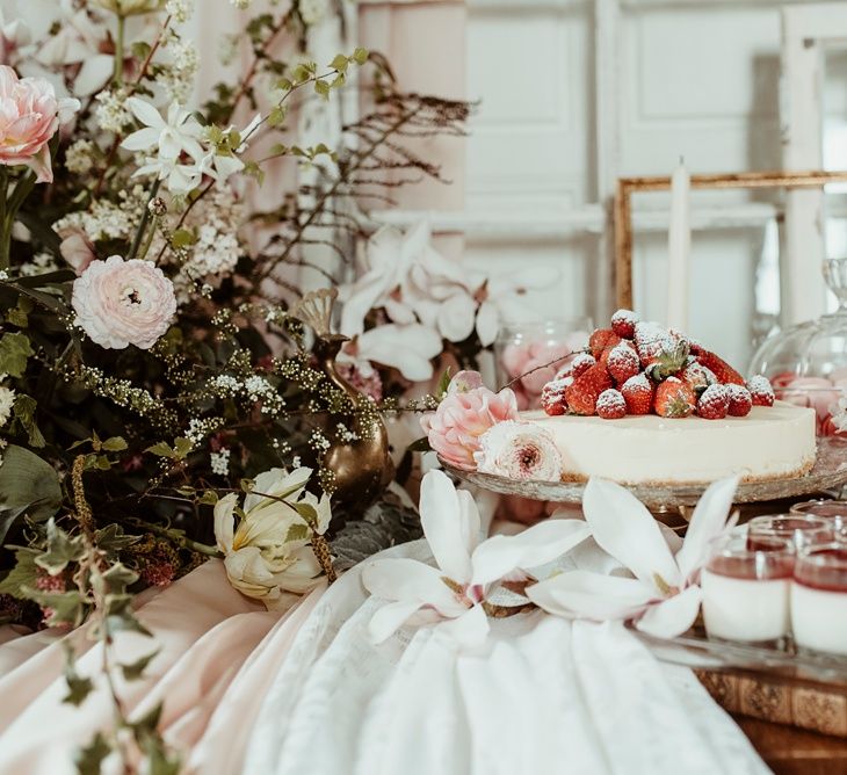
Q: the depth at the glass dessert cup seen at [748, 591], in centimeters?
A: I'd estimate 94.4 cm.
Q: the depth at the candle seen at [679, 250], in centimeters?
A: I'd estimate 142.3 cm.
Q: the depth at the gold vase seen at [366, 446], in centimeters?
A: I'd estimate 127.5 cm.
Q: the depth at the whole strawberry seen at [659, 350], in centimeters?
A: I'd estimate 113.3 cm.
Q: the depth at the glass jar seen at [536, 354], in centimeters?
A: I'd estimate 139.9 cm.
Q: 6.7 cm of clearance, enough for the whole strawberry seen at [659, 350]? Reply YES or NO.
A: YES
